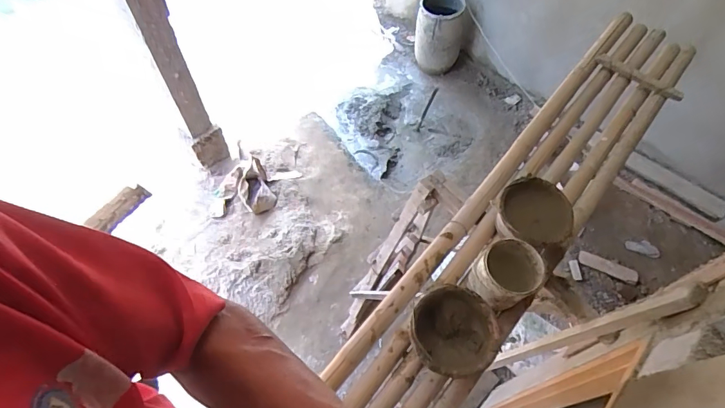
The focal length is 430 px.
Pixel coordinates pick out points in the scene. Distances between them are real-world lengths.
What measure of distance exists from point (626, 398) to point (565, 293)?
0.495 m

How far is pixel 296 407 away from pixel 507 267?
1237 millimetres

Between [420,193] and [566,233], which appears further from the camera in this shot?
[420,193]

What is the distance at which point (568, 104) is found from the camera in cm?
199.6

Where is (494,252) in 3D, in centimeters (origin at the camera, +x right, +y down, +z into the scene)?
(42.3, 15.6, 139.3)

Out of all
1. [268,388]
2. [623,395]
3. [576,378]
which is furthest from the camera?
[576,378]

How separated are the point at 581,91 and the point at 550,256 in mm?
929

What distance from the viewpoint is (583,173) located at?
72.61 inches

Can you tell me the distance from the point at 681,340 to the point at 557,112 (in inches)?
45.23

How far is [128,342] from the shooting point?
292mm

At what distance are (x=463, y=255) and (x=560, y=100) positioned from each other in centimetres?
95.3

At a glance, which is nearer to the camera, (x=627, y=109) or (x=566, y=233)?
(x=566, y=233)

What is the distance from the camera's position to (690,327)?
109.6cm

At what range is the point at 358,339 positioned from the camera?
4.635 feet

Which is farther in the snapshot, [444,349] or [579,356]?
[579,356]

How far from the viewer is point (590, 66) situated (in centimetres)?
210.1

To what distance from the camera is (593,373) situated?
1561 millimetres

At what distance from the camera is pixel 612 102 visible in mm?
2033

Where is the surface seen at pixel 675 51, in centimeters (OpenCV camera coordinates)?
(162.7, -79.6, 225.8)

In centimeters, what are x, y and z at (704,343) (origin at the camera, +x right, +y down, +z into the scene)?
(82.4, 33.7, 104.4)

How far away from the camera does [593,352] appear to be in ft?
5.551

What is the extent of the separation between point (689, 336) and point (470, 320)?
541 mm

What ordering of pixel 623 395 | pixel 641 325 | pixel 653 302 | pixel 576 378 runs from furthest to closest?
pixel 576 378
pixel 641 325
pixel 653 302
pixel 623 395
